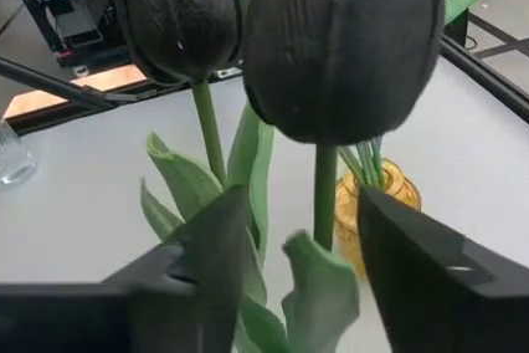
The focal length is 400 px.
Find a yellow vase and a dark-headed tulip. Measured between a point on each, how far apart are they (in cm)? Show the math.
Yellow vase: pixel (399, 184), depth ≈ 31.2 cm
Dark-headed tulip: pixel (342, 42), depth ≈ 7.5 cm
Gap in the image plane ≈ 10.7 cm
Depth gap = 31.2 - 7.5 = 23.7 cm
Straight-line distance = sqrt(gap in the image plane^2 + depth gap^2) = sqrt(10.7^2 + 23.7^2) = 26.0 cm
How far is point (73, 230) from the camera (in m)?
0.451
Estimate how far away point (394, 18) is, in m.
0.075
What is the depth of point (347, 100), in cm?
8.0
